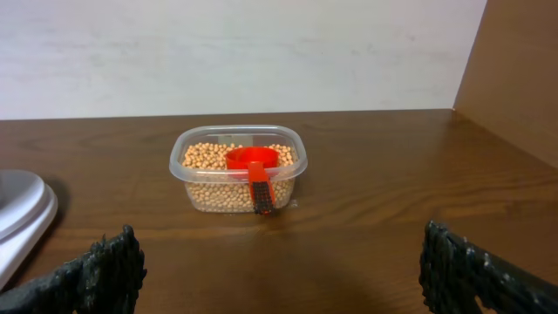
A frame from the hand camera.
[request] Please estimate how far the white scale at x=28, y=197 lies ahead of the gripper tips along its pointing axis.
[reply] About 0.192 meters.
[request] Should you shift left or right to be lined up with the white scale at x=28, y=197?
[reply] Left.
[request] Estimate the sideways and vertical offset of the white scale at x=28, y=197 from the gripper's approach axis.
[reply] Left: 0.279 meters and down: 0.102 meters.
